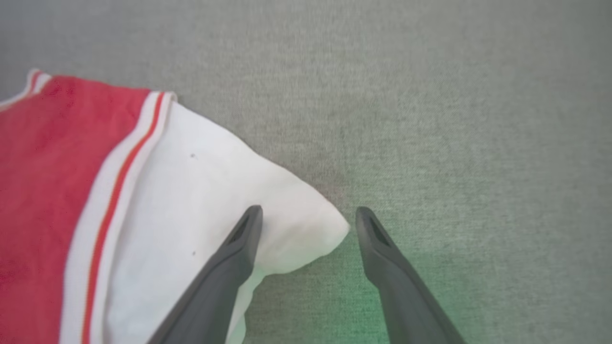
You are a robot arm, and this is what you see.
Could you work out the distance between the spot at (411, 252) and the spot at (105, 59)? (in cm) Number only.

22.8

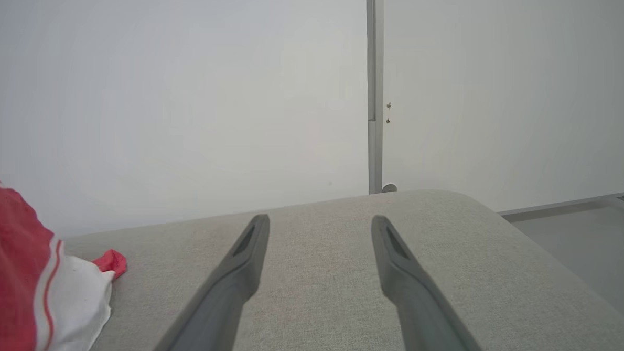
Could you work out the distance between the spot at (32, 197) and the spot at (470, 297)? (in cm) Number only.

87.6

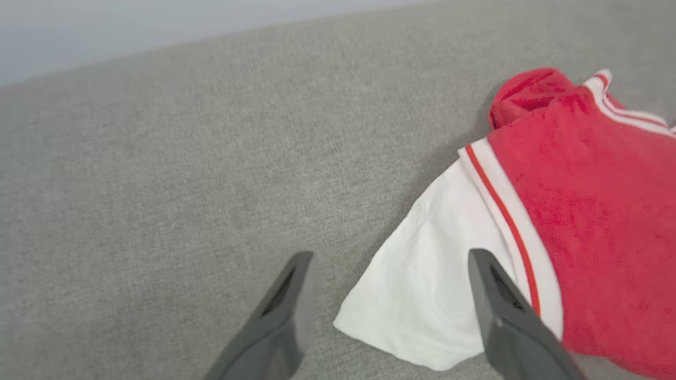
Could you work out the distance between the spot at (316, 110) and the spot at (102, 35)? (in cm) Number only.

28.7

